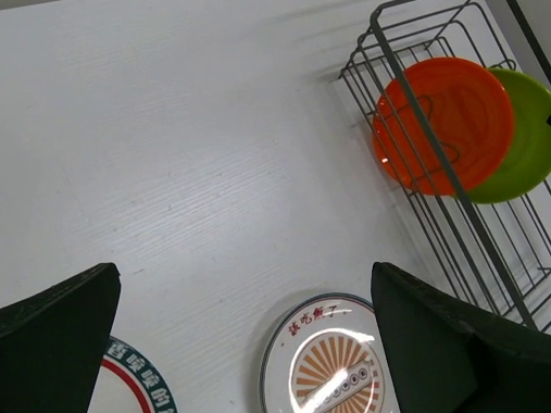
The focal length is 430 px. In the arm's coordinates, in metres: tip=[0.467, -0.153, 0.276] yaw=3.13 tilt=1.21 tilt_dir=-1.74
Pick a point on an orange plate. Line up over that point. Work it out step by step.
Orange plate: pixel (464, 100)
Going straight down, the gripper lands at: (142, 322)
Gap right in the picture: about 0.298 m
Gap up in the picture: about 0.225 m
Picture right, in the arm's axes = (cos(yaw), sin(yaw)) = (cos(3.13), sin(3.13)) = (-1.000, 0.012)
Picture up, in the arm's axes = (-sin(yaw), cos(yaw)) = (-0.012, -1.000)
Move = gap right * picture right + gap up * picture up = 0.298 * (-1.000, 0.012) + 0.225 * (-0.012, -1.000) = (-0.301, -0.221) m
Target = tip + move = (0.467, -0.153) + (-0.301, -0.221) = (0.166, -0.374) m
Length of the move = sqrt((-0.301)^2 + (-0.221)^2) = 0.373 m
Lined up before the move (within 0.02 m)? 0.373 >= 0.02, so no
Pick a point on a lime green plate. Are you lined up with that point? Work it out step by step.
Lime green plate: pixel (534, 153)
Going straight down, the gripper lands at: (142, 322)
Gap right in the picture: about 0.375 m
Gap up in the picture: about 0.172 m
Picture right, in the arm's axes = (cos(yaw), sin(yaw)) = (cos(3.13), sin(3.13)) = (-1.000, 0.012)
Picture up, in the arm's axes = (-sin(yaw), cos(yaw)) = (-0.012, -1.000)
Move = gap right * picture right + gap up * picture up = 0.375 * (-1.000, 0.012) + 0.172 * (-0.012, -1.000) = (-0.377, -0.167) m
Target = tip + move = (0.467, -0.153) + (-0.377, -0.167) = (0.090, -0.320) m
Length of the move = sqrt((-0.377)^2 + (-0.167)^2) = 0.412 m
Lined up (within 0.02 m)? 0.412 >= 0.02, so no
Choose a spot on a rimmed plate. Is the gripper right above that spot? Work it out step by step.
Rimmed plate: pixel (328, 404)
Going straight down, the gripper lands at: (142, 322)
Gap right in the picture: about 0.188 m
Gap up in the picture: about -0.077 m
Picture right, in the arm's axes = (cos(yaw), sin(yaw)) = (cos(3.13), sin(3.13)) = (-1.000, 0.012)
Picture up, in the arm's axes = (-sin(yaw), cos(yaw)) = (-0.012, -1.000)
Move = gap right * picture right + gap up * picture up = 0.188 * (-1.000, 0.012) + (-0.077) * (-0.012, -1.000) = (-0.187, 0.079) m
Target = tip + move = (0.467, -0.153) + (-0.187, 0.079) = (0.280, -0.074) m
Length of the move = sqrt((-0.187)^2 + 0.079^2) = 0.203 m
Lined up (within 0.02 m)? 0.203 >= 0.02, so no
